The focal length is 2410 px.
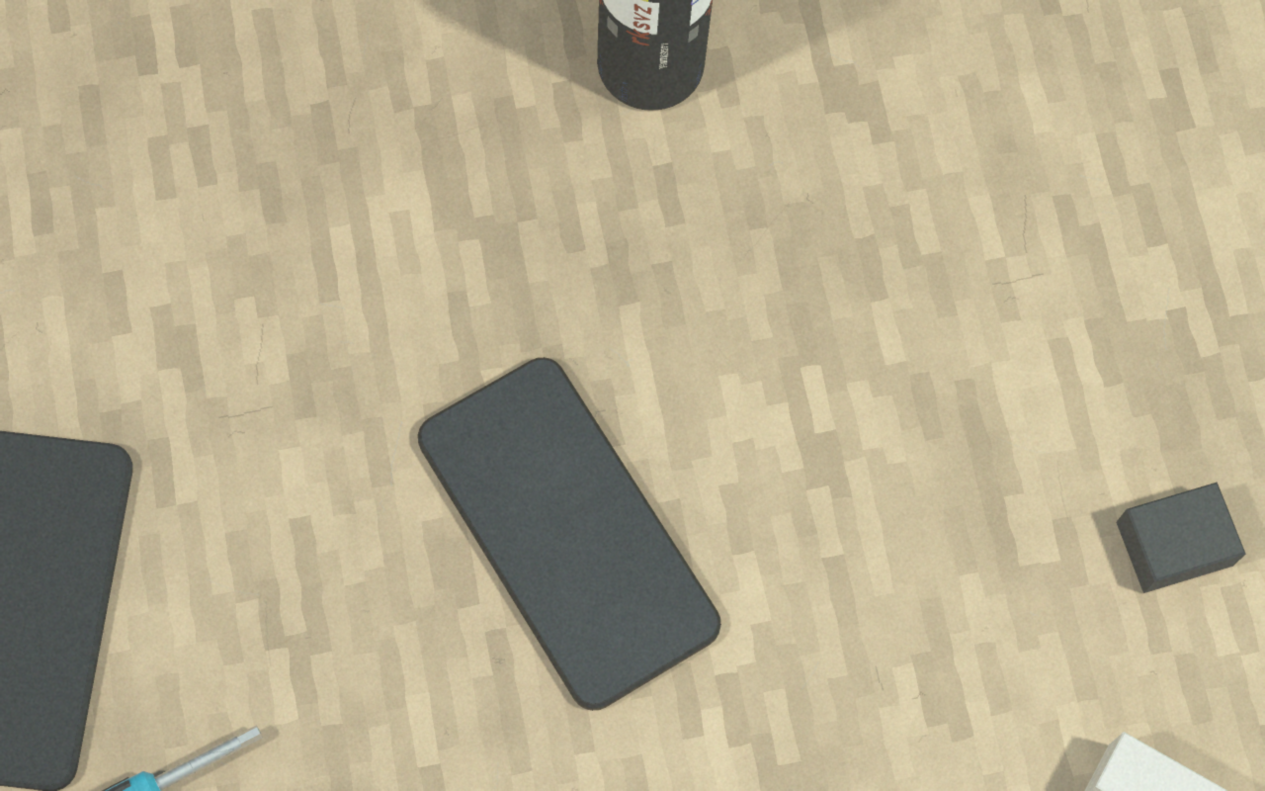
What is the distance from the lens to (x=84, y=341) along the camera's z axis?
113.9 centimetres

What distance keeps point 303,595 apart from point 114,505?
9.6 cm

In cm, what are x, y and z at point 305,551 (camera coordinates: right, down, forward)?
(-15.0, 7.2, 110.9)

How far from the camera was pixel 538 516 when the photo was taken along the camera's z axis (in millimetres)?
1109

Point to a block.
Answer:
(1180,537)

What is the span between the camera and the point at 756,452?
3.709ft

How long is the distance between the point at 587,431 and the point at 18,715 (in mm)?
286

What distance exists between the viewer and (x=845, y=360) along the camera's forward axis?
1146 mm

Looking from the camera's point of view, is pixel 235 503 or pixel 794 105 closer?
pixel 235 503

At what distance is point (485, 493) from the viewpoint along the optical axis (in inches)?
43.78

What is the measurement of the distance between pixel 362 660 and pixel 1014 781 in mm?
299

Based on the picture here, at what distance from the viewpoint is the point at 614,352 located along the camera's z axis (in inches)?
45.06

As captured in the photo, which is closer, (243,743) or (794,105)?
(243,743)

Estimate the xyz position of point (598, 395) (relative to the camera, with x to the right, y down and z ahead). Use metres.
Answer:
(-0.016, 0.000, 1.137)

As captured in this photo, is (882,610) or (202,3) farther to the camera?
(202,3)

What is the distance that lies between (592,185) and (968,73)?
19.6 centimetres

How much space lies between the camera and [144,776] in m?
1.059

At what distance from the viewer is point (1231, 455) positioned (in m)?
1.137
